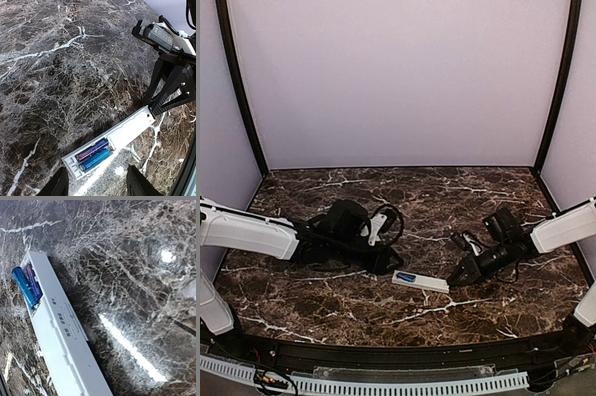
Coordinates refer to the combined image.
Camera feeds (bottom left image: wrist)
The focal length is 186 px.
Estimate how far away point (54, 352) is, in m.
0.118
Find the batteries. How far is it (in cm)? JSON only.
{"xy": [27, 284], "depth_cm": 14.4}
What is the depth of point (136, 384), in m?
0.099
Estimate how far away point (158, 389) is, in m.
0.089
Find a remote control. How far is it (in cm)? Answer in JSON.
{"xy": [66, 340], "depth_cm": 11.3}
